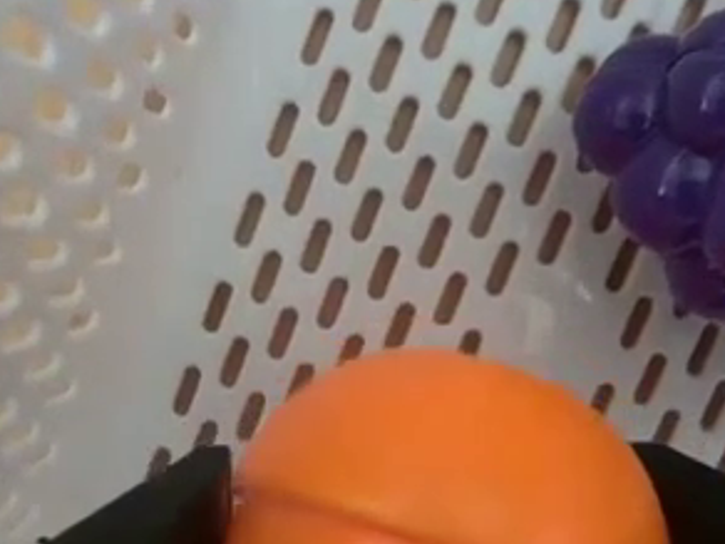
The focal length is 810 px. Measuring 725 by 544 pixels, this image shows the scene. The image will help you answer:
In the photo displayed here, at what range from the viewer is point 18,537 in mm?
118

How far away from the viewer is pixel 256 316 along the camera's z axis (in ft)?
0.41

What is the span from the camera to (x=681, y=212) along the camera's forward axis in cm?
9.2

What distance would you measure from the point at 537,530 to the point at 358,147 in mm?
70

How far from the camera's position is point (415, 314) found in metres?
0.12

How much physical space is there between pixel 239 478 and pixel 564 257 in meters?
0.06

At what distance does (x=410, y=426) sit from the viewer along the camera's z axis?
3.15 inches

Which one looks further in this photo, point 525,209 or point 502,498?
point 525,209

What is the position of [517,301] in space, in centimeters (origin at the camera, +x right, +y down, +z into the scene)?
(2.4, 0.5, 12.4)

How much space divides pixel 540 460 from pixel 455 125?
0.06 meters

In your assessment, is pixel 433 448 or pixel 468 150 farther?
pixel 468 150

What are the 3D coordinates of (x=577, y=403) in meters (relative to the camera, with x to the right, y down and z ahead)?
(0.024, 0.015, 0.088)

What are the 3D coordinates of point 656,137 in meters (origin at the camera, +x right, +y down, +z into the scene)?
(0.035, -0.016, 0.096)

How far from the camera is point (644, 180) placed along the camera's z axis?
9.4 centimetres

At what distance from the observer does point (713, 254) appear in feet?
0.29

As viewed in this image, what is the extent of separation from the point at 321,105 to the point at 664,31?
5.2 cm

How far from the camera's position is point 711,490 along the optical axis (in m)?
0.09

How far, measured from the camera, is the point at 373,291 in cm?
12.7

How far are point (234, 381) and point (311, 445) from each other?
0.05 meters

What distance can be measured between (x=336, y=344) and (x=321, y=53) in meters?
0.04

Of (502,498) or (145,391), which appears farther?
(145,391)
